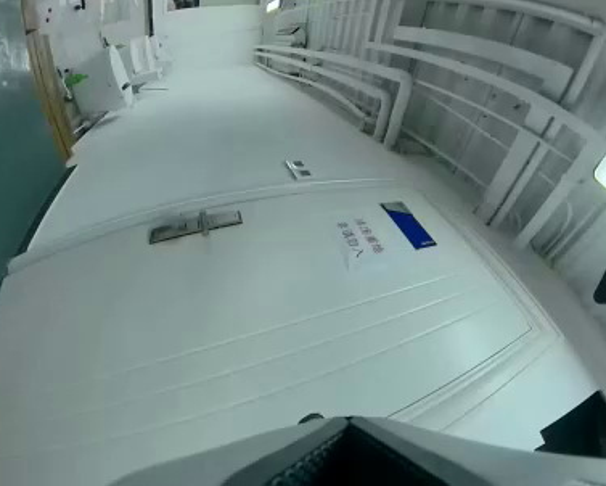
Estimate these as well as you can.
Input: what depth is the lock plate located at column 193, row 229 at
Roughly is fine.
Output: About 0.88 m from the camera.
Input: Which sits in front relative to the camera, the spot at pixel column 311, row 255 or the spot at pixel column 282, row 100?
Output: That would be the spot at pixel column 311, row 255.
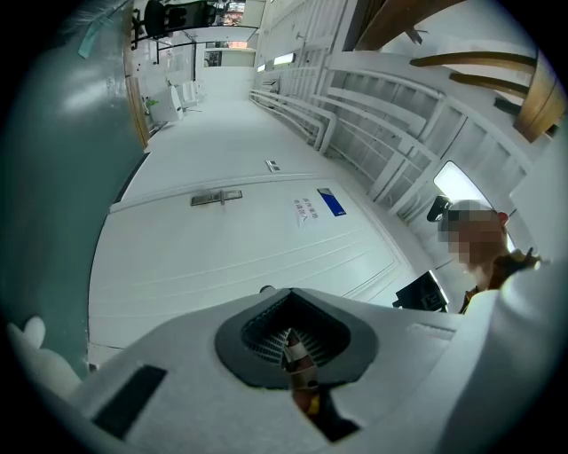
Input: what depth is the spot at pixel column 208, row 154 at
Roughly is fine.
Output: About 1.17 m from the camera.
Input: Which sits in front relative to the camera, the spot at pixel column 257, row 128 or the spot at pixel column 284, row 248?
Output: That would be the spot at pixel column 284, row 248.
